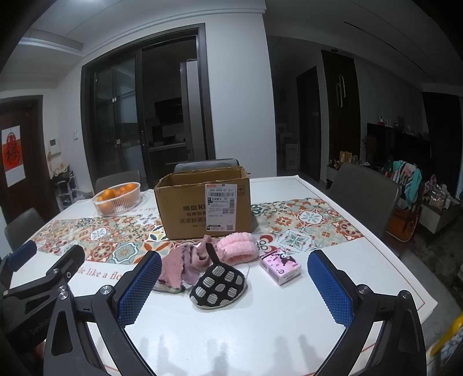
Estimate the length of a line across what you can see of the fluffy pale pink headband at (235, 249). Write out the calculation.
Physical span ≈ 6.5 cm
Opposite edges: (231, 234), (240, 263)
Span in the image = √((240 - 231)² + (263 - 234)²) = 30 px
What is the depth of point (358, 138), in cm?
231.6
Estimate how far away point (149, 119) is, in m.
3.322
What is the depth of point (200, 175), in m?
0.541
